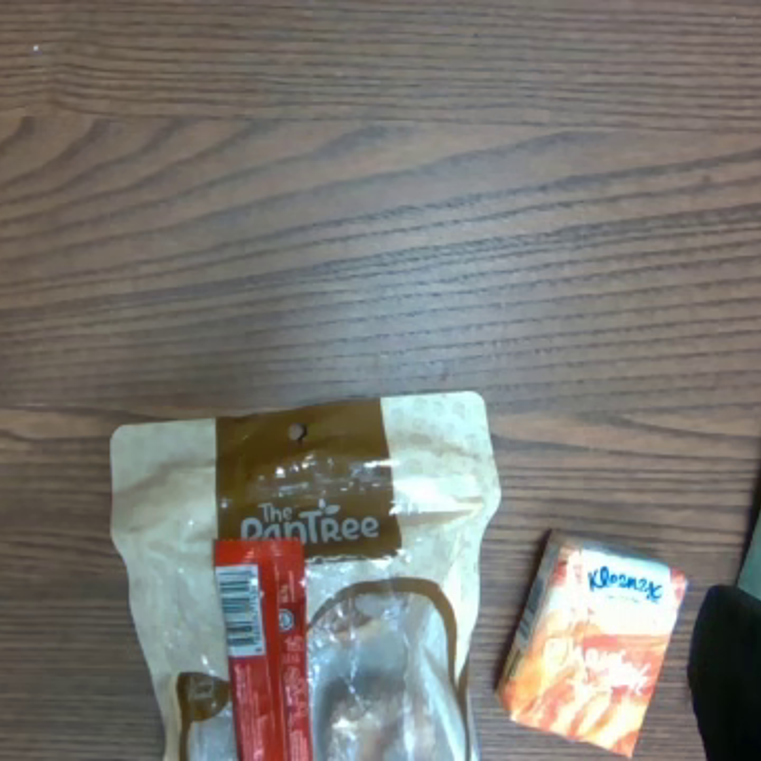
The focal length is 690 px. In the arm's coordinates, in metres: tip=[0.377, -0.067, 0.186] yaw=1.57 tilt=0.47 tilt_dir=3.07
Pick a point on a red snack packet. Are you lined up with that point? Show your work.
Red snack packet: pixel (258, 567)
Where the gripper would land: (296, 473)
Error right in the image ≈ -0.014 m
Error up in the image ≈ -0.032 m
Image right, in the arm's axes = (cos(yaw), sin(yaw)) = (cos(1.57), sin(1.57)) = (0.001, 1.000)
Image up, in the arm's axes = (-sin(yaw), cos(yaw)) = (-1.000, 0.001)
Move = error right × image right + error up × image up = -0.014 × (0.001, 1.000) + (-0.032) × (-1.000, 0.001) = (0.032, -0.014) m
Target = tip + move = (0.377, -0.067) + (0.032, -0.014) = (0.409, -0.081) m
Length of the move = √(0.032² + (-0.014)²) = 0.035 m
Lined up (within 0.02 m)? 0.035 ≥ 0.02, so no
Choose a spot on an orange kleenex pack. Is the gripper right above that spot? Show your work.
Orange kleenex pack: pixel (605, 595)
Where the gripper would land: (296, 473)
Error right in the image ≈ 0.119 m
Error up in the image ≈ -0.045 m
Image right, in the arm's axes = (cos(yaw), sin(yaw)) = (cos(1.57), sin(1.57)) = (0.001, 1.000)
Image up, in the arm's axes = (-sin(yaw), cos(yaw)) = (-1.000, 0.001)
Move = error right × image right + error up × image up = 0.119 × (0.001, 1.000) + (-0.045) × (-1.000, 0.001) = (0.045, 0.119) m
Target = tip + move = (0.377, -0.067) + (0.045, 0.119) = (0.422, 0.052) m
Length of the move = √(0.045² + 0.119²) = 0.127 m
Lined up (within 0.02 m)? 0.127 ≥ 0.02, so no
